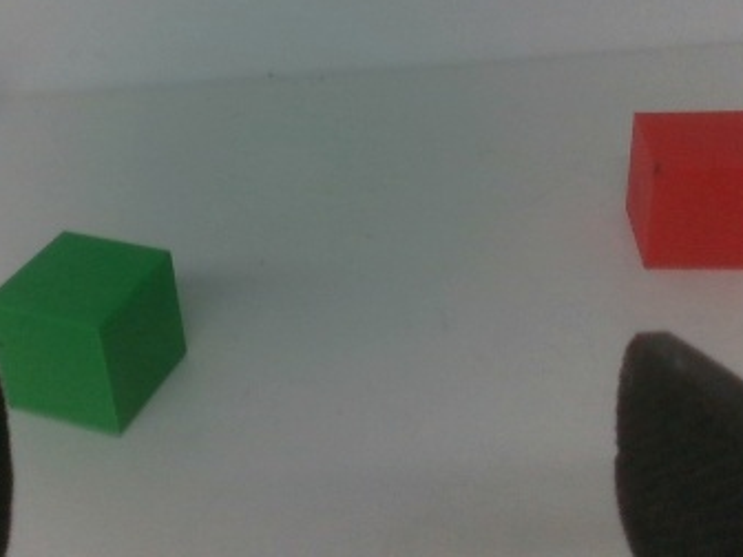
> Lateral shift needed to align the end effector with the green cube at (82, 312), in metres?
Left: 0.076 metres
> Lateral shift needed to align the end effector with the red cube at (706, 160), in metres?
Right: 0.175 metres
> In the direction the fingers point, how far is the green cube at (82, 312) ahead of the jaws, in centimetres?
22.2 centimetres
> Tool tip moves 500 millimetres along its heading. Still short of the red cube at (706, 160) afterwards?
No
